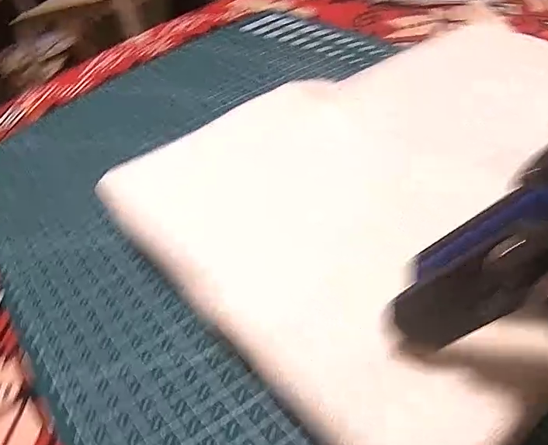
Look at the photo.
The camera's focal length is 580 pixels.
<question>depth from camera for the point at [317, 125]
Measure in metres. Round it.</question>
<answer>0.27 m.</answer>
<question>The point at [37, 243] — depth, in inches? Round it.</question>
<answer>12 in.</answer>
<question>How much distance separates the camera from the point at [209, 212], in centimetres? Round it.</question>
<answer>23 cm.</answer>
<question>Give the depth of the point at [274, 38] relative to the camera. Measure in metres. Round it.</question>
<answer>0.45 m.</answer>
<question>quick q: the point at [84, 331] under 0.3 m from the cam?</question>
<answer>Yes.</answer>
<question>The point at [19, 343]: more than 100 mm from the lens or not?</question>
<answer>Yes.</answer>
